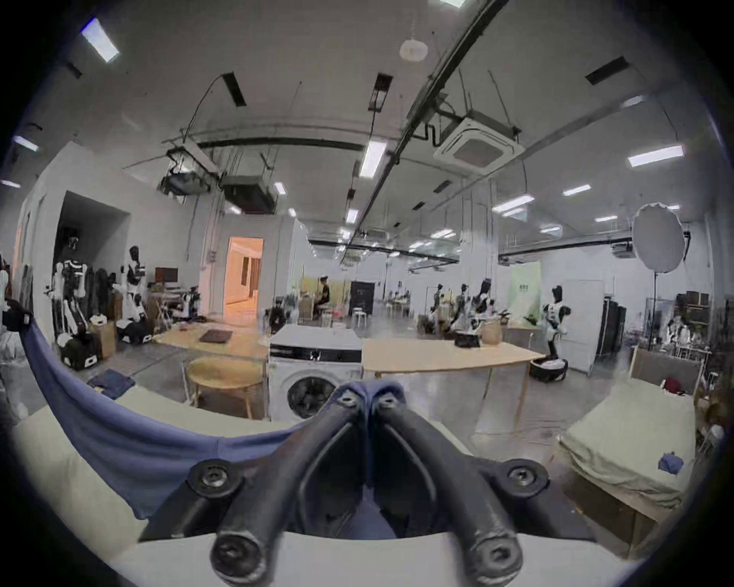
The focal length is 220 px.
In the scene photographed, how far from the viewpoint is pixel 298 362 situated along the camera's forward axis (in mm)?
1245

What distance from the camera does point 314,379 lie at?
4.128 ft

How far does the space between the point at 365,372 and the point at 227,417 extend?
0.834 m

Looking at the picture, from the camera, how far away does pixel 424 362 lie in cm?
150.4

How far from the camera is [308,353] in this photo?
1.263m

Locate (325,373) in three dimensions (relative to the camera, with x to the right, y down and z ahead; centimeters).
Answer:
(-25.0, 48.2, 125.6)

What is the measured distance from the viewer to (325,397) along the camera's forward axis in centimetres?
127.6

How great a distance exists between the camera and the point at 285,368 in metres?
1.244

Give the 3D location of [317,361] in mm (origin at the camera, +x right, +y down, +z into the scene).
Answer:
(-303, 411, 1259)

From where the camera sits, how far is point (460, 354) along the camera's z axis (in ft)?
5.787

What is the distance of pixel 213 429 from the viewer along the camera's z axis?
2.212ft

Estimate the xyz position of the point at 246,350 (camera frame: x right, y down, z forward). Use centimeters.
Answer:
(-86.7, 40.8, 138.4)

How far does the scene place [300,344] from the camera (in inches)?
50.37
